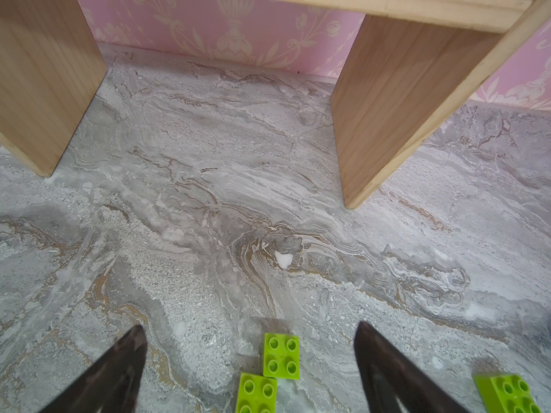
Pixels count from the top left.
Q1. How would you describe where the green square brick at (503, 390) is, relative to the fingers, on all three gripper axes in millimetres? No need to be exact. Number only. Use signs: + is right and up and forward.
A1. +228, -149, +53

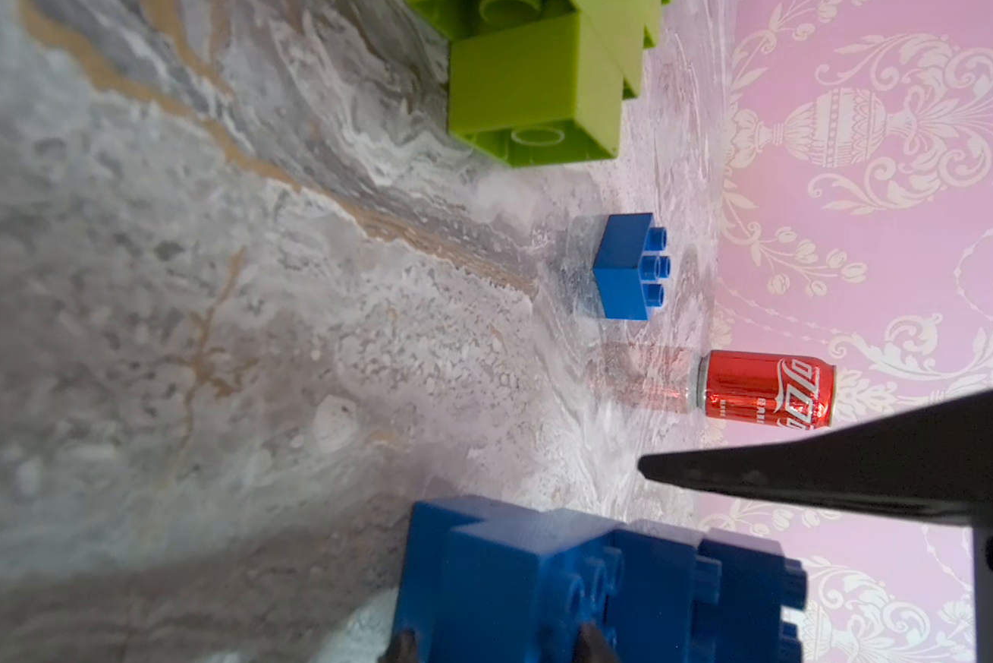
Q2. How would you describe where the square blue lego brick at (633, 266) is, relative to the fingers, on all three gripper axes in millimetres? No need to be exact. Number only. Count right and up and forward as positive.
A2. +55, +26, +139

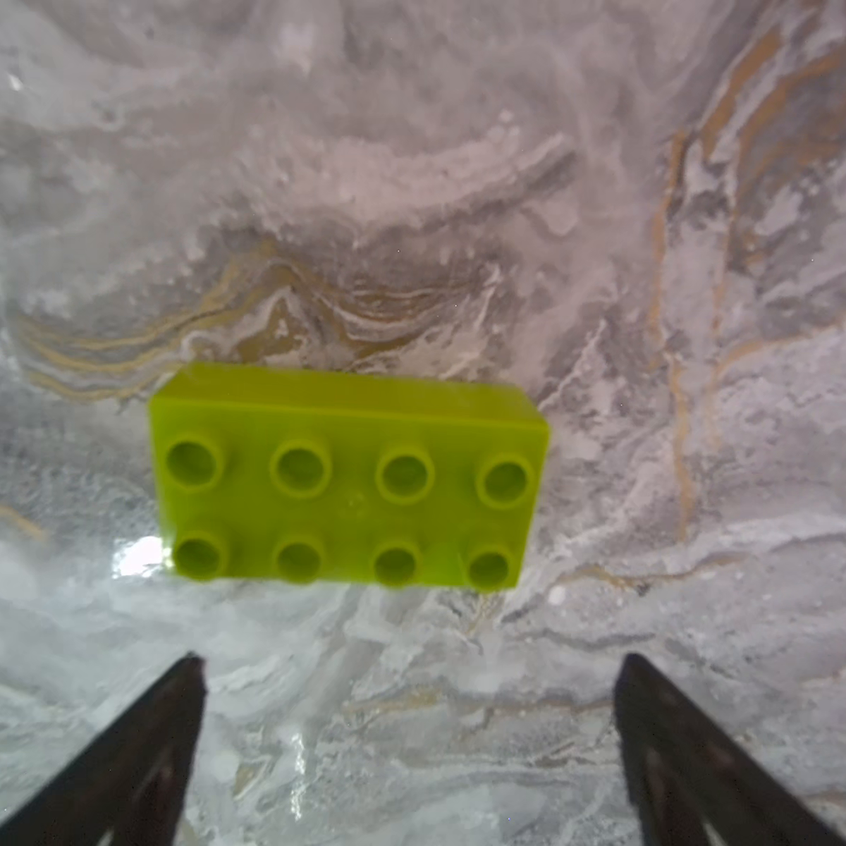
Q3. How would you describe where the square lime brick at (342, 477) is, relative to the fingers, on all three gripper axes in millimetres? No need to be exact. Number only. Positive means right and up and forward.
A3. -11, +44, +4

